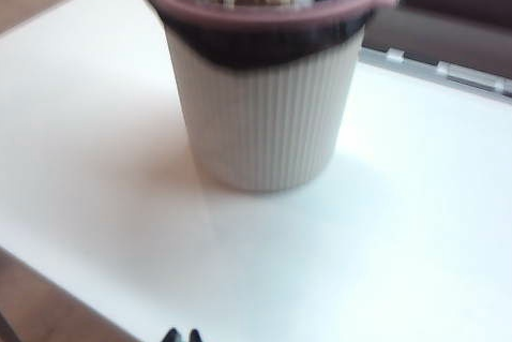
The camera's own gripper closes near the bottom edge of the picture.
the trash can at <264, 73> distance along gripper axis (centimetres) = 34
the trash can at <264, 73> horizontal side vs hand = right
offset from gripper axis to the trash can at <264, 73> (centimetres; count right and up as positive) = (4, -9)
